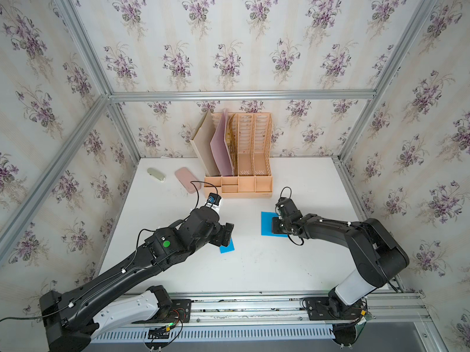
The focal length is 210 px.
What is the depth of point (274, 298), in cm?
78.3
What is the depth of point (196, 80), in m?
0.948
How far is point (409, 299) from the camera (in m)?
0.791
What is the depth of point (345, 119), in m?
1.094
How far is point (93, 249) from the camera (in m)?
0.874
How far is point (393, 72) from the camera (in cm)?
87.8
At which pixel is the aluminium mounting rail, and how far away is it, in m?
(247, 309), 0.765 m
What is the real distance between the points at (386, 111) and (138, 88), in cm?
110.6
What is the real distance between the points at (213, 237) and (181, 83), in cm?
70.4
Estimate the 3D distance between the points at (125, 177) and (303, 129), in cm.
98.2
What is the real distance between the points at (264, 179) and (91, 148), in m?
0.751
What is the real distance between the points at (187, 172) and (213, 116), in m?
0.322
